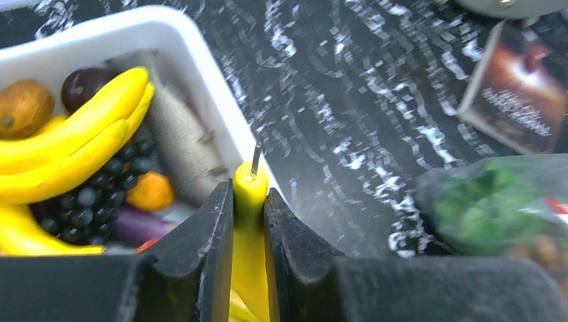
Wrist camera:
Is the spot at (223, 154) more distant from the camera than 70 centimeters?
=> Nope
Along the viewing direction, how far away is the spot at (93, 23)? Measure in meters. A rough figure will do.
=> Around 0.32 meters
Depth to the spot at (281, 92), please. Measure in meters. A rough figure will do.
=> Around 0.50 meters
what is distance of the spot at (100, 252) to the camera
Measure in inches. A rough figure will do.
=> Around 13 inches
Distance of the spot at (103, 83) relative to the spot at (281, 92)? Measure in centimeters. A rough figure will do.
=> Around 25 centimeters
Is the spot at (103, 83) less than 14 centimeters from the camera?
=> Nope
